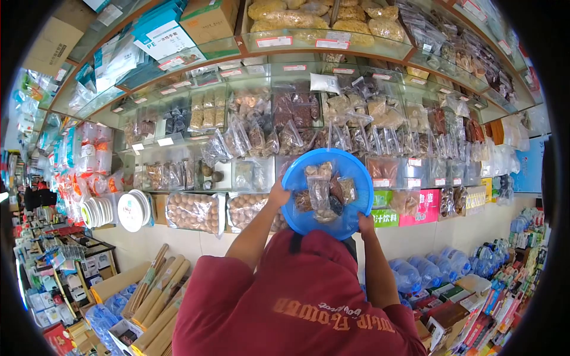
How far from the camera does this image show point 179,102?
0.798m

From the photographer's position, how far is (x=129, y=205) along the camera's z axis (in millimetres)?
806

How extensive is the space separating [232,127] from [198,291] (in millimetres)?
589

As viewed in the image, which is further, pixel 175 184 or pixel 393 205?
pixel 175 184

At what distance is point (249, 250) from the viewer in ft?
1.416

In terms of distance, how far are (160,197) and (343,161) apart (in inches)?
41.05

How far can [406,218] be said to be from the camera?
2.530 feet

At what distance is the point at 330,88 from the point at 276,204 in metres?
0.503

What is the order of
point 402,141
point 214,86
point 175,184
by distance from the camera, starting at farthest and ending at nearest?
point 175,184 > point 214,86 > point 402,141

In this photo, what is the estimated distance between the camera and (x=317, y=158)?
2.347 ft

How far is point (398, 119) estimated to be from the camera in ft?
2.112

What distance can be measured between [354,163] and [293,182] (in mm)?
258

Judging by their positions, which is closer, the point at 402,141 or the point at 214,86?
the point at 402,141

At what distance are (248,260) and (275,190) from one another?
0.289 meters

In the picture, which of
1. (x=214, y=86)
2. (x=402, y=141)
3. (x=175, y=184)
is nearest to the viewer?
(x=402, y=141)

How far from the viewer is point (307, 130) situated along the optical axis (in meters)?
0.700

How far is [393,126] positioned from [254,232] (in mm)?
696

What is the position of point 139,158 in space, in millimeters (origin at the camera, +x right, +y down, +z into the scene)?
(-870, -149, 896)

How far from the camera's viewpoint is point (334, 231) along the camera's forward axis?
27.37 inches

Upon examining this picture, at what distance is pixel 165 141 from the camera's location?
740mm

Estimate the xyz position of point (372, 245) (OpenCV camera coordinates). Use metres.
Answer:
(0.305, 0.203, 0.504)

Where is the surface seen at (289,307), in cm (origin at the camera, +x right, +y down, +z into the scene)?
(1.8, 18.9, 22.8)
